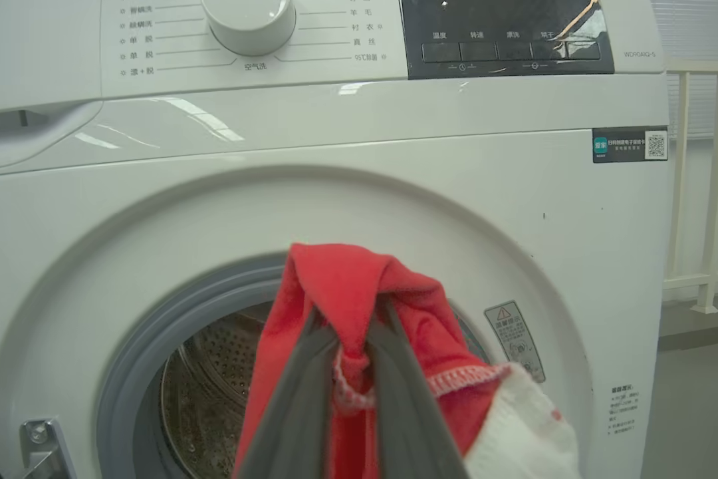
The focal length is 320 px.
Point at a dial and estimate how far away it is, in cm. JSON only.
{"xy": [252, 24], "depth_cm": 18.7}
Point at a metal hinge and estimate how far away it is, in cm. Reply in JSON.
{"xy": [42, 440], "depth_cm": 22.4}
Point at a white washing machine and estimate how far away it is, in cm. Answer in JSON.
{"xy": [435, 132], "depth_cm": 21.5}
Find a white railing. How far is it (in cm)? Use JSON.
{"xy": [701, 68], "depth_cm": 106.8}
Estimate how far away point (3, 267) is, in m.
0.193
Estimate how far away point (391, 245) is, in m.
0.230
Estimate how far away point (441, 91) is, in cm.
21.5
